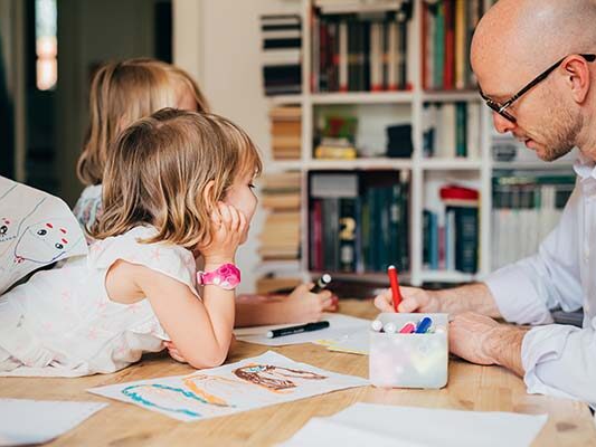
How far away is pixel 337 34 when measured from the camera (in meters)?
3.72

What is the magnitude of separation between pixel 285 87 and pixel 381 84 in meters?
0.41

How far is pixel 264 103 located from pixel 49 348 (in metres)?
2.69

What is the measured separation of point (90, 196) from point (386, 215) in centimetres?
191

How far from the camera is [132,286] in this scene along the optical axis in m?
1.39

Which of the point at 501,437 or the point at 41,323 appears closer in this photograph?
the point at 501,437

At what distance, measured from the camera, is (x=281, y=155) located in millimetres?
3779

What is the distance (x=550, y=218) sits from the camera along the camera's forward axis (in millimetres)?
3550

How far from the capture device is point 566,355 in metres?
1.26

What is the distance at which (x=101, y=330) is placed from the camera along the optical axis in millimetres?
1413

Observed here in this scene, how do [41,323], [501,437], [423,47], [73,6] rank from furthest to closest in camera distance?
1. [73,6]
2. [423,47]
3. [41,323]
4. [501,437]

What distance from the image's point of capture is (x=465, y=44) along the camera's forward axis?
11.7 feet

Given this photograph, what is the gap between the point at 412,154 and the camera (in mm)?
3656

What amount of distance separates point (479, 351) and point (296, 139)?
2434 mm

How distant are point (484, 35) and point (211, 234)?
25.2 inches

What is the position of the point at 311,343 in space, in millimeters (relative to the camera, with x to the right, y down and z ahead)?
(25, 219, 1578)

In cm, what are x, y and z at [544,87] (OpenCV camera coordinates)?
(45, -25, 157)

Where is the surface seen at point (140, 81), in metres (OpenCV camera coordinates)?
(-0.37, -0.34, 2.04)

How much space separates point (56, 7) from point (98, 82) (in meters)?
4.52

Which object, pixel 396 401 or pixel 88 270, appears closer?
pixel 396 401

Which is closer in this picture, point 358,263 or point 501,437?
point 501,437

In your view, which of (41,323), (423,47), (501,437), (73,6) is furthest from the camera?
(73,6)

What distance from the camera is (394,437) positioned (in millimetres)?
1003
